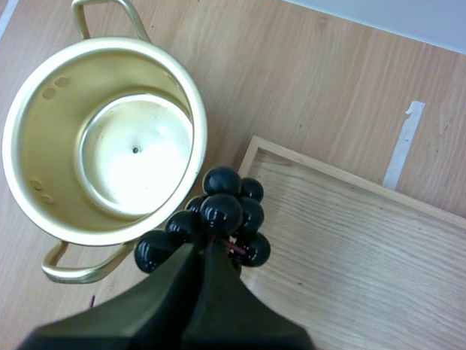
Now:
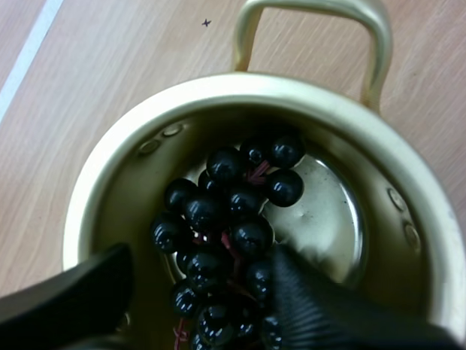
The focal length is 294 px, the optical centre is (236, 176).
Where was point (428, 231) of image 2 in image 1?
[175, 77]
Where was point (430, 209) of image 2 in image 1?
[170, 67]
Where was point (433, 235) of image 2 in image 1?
[176, 77]
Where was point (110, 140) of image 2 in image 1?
[25, 86]
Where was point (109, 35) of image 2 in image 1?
[26, 68]
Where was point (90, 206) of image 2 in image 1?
[19, 125]
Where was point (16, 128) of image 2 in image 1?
out of view
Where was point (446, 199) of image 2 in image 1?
[175, 61]
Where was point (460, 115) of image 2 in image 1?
[222, 56]
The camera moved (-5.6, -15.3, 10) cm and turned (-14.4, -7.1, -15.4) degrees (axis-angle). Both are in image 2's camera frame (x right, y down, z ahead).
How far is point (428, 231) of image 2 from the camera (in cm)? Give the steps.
Same point in image 1: (175, 77)
Lens distortion: small
Corrected for the turn = (175, 77) rotated by (14.4, 7.1, 15.4) degrees = (249, -22)
Parallax in y = -22 - 231 = -253 px
Pixels from centre = -22 - 176 = -198 px
Depth = (focal length · move down - pixels from centre · move ahead) / parallax = (294 · (-15.3) - (-198) · 10) / (-253) = (-4498.2 - (-1980)) / (-253) = -2518.2 / (-253) = 10.0 cm
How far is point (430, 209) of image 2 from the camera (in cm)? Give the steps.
Same point in image 1: (170, 67)
Lens distortion: small
Corrected for the turn = (170, 67) rotated by (14.4, 7.1, 15.4) degrees = (246, -36)
Parallax in y = -36 - 209 = -245 px
Pixels from centre = -36 - 176 = -212 px
Depth = (focal length · move down - pixels from centre · move ahead) / parallax = (294 · (-15.3) - (-212) · 10) / (-245) = (-4498.2 - (-2120)) / (-245) = -2378.2 / (-245) = 9.7 cm
